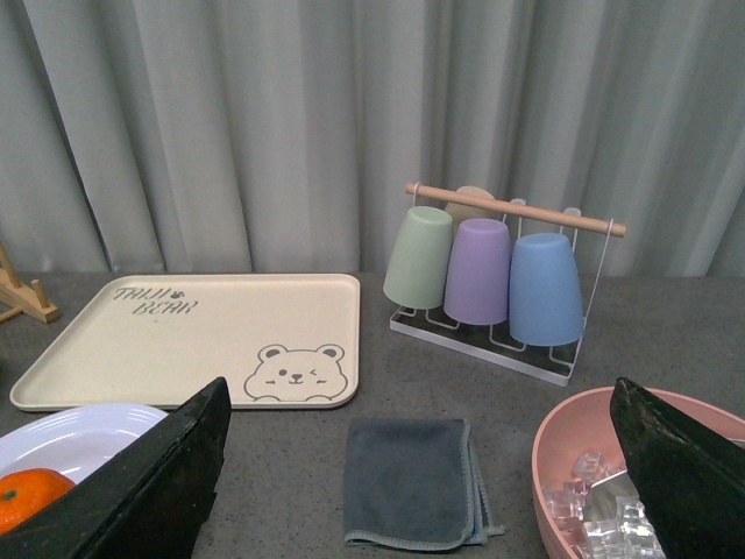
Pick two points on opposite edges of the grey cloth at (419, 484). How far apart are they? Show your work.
Actual span ≈ 12.1 cm
Endpoints: (345, 484), (483, 484)
Apparent span = 483 − 345 = 138 px
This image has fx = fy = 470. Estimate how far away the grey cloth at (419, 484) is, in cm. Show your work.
Distance = focal length × actual span / apparent span = 470 × 12.1 / 138 = 41.2 cm
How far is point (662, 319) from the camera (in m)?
0.635
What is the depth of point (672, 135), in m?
0.642
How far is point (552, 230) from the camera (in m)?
0.514
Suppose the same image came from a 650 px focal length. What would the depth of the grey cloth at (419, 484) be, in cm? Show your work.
Distance = focal length × actual span / apparent span = 650 × 12.1 / 138 = 57.0 cm
